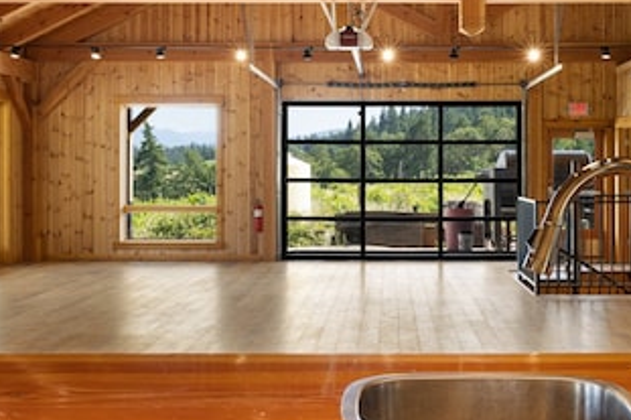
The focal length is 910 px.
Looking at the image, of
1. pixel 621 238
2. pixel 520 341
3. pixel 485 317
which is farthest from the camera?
pixel 621 238

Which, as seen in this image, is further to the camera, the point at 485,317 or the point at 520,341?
the point at 485,317

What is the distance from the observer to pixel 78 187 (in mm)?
13505

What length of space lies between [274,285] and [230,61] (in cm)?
427

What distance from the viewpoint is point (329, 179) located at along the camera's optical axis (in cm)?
1363

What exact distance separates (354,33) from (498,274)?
3.54 meters

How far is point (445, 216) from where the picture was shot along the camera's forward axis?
44.2 ft

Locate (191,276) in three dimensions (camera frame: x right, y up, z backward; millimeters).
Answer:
(-1523, -828, -11367)

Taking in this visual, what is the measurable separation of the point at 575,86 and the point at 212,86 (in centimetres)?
531

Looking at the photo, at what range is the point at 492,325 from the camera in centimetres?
740

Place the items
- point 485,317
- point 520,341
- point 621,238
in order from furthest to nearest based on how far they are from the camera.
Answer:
point 621,238
point 485,317
point 520,341

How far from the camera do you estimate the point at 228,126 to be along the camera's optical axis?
13495 millimetres

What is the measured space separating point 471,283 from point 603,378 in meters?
8.72

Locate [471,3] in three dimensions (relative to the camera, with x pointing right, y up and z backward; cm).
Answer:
(147, 194, -851)

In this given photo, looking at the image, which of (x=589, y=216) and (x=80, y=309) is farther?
(x=589, y=216)

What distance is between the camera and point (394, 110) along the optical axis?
13640 mm

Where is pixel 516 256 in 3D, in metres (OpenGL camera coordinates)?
(2.86, -0.66, -12.91)

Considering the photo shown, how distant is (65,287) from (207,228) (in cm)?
352

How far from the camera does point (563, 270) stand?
11.3m

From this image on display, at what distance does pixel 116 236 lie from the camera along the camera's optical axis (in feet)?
44.2

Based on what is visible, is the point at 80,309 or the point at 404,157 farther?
the point at 404,157

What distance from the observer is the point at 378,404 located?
192 centimetres

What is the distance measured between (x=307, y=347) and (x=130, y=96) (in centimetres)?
799
